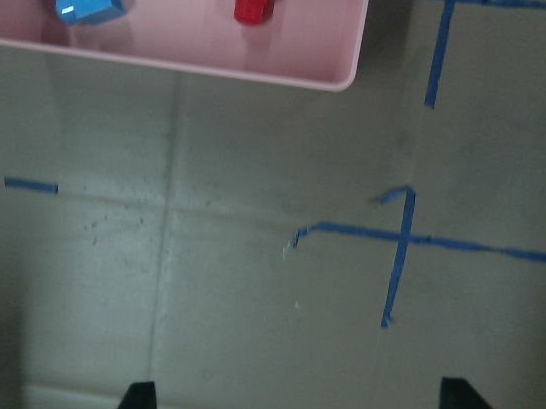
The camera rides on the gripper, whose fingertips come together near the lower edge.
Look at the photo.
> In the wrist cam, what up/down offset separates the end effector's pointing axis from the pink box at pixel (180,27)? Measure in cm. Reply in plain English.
About 21.6 centimeters up.
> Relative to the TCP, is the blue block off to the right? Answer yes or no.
no
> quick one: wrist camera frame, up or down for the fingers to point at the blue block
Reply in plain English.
In the picture, up.
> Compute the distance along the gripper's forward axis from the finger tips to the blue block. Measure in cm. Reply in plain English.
29.5 centimeters or so.
